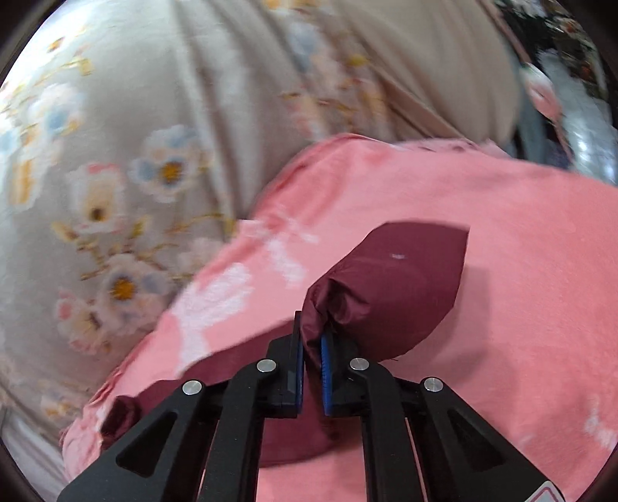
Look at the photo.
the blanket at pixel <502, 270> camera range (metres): 0.162
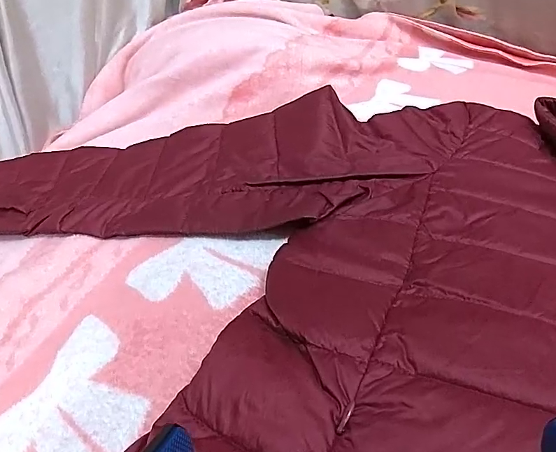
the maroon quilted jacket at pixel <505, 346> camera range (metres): 0.190
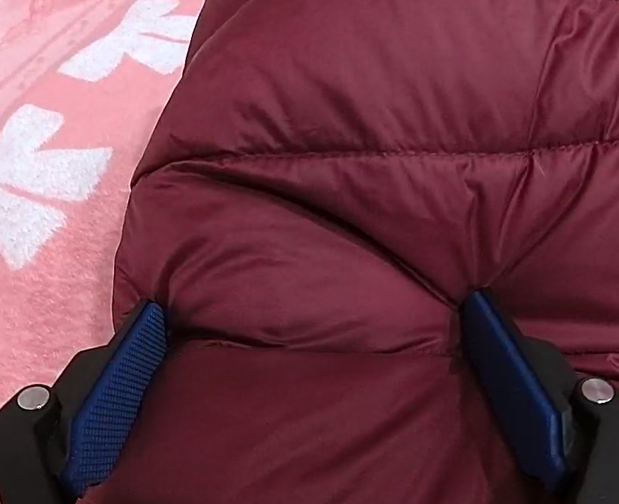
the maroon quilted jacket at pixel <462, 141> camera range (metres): 0.106
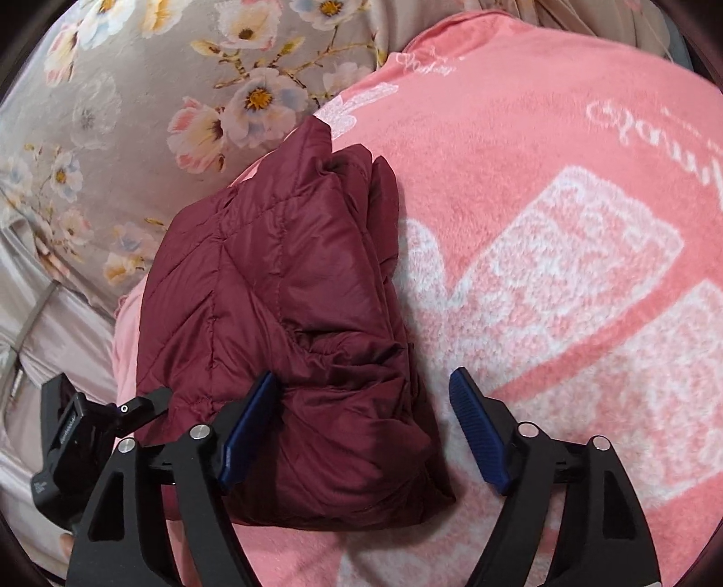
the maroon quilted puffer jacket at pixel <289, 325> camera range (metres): 0.118
